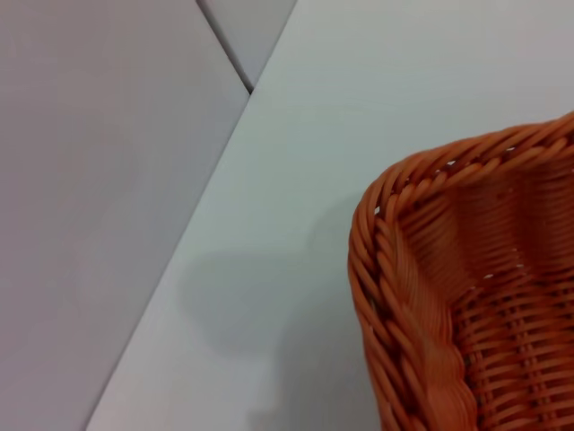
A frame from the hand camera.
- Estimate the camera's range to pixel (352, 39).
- 31.5 cm
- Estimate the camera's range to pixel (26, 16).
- 17.6 cm
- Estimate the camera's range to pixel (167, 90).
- 25.0 cm
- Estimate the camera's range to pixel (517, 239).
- 22.5 cm
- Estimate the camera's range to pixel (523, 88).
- 28.0 cm
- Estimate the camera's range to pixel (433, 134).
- 28.5 cm
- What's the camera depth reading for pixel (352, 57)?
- 31.2 cm
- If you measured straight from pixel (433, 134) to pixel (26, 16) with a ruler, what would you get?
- 19.5 cm
